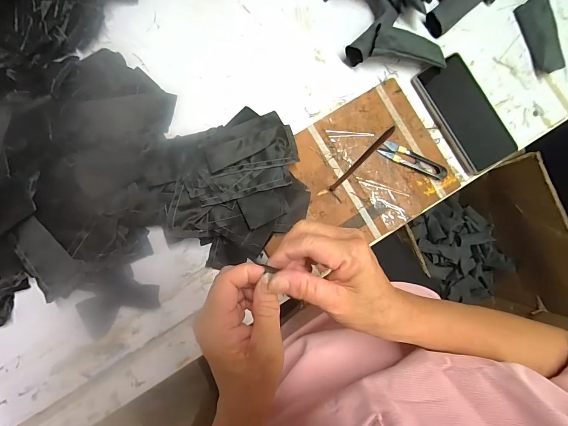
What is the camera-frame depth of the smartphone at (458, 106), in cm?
41.4
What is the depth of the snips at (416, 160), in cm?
40.4
